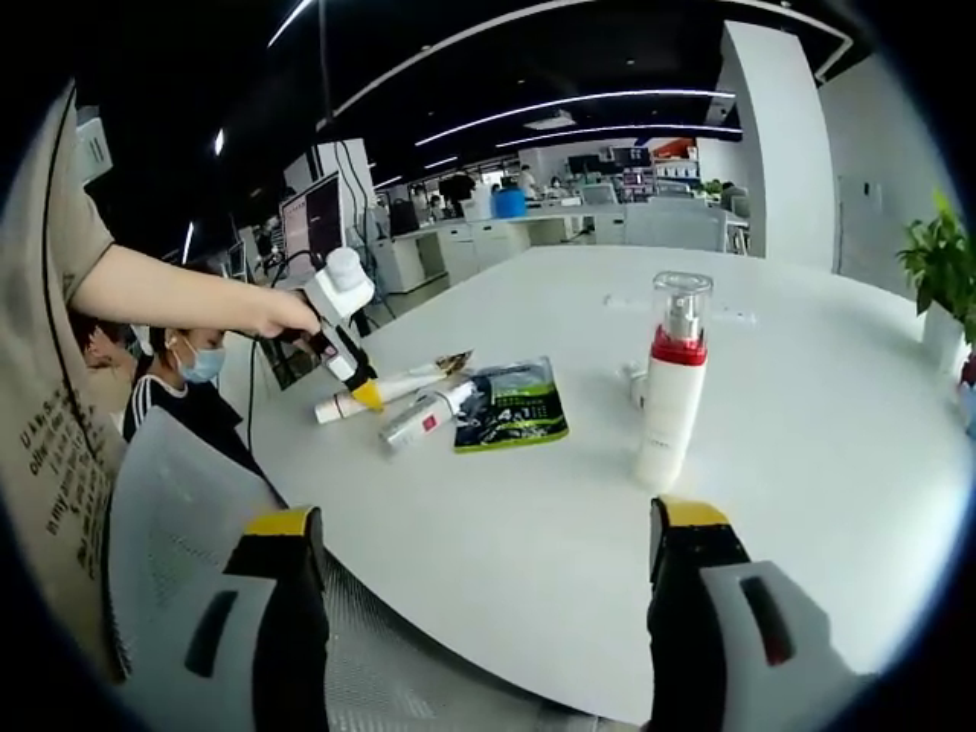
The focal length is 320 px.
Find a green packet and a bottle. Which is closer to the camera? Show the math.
Green packet: at (513, 410), depth: about 34.4 cm
Bottle: at (682, 293), depth: about 15.7 cm
Compare the depths: 15.7 < 34.4
Closer to the camera: bottle
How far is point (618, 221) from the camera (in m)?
2.013
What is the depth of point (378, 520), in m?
0.248
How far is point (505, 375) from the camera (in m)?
0.411
